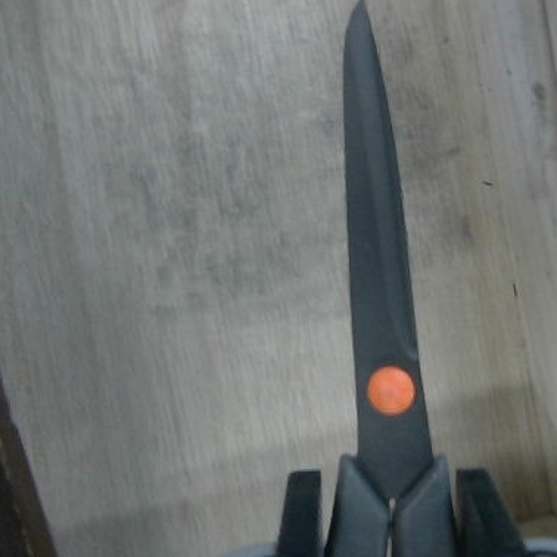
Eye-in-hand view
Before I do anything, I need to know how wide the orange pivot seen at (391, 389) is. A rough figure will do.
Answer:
Roughly 11 millimeters
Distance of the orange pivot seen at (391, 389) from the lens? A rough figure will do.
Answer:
Roughly 150 millimeters
